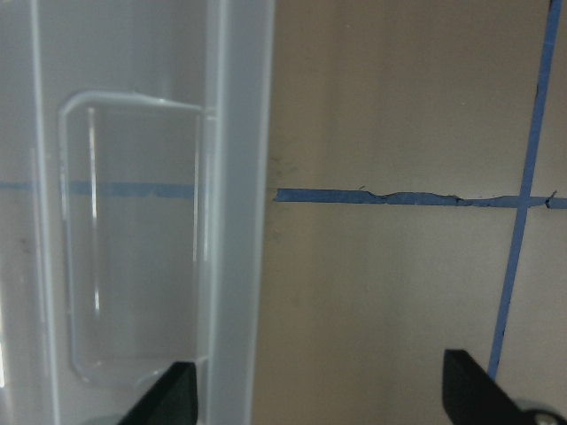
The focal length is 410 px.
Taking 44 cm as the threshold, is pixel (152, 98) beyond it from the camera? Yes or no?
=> No
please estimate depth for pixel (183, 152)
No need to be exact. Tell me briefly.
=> The camera is separated from pixel (183, 152) by 29 cm.
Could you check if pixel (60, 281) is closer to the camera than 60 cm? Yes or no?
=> Yes
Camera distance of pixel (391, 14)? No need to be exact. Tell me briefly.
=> The depth of pixel (391, 14) is 29 cm.
